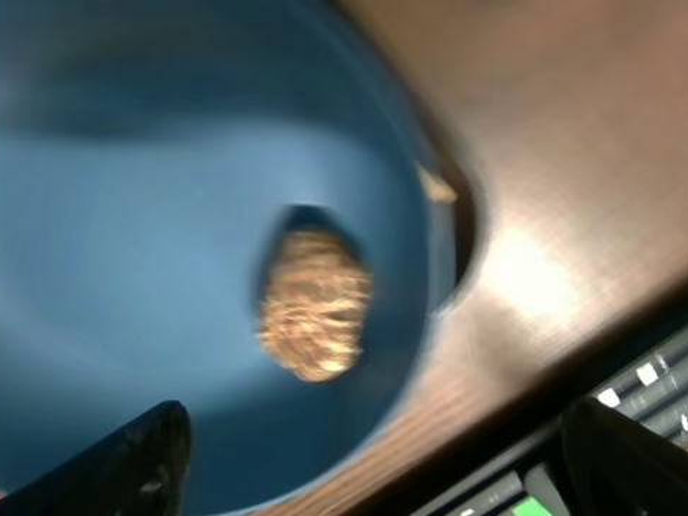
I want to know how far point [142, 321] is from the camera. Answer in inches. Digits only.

7.9

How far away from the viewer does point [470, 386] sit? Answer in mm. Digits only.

217

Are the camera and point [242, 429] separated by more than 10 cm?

yes

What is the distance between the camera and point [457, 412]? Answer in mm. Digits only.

222

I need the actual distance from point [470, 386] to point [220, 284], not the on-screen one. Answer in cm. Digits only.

12.3

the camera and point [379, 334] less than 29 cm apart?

yes

